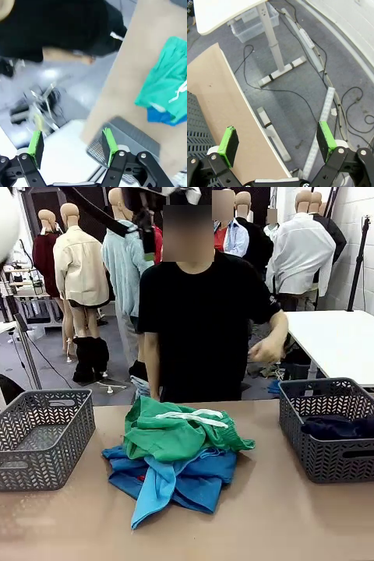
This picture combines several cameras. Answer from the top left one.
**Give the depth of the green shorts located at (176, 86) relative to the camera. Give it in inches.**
Approximately 16.6 inches.

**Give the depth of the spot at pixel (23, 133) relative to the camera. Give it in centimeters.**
About 256.6 centimeters.

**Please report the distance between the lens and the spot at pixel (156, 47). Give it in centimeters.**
It's roughly 54.6 centimeters from the lens.

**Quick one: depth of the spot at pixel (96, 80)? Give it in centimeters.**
Approximately 170.2 centimeters.

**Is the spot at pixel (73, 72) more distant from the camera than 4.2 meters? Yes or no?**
no

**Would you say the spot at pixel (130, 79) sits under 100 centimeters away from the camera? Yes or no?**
yes

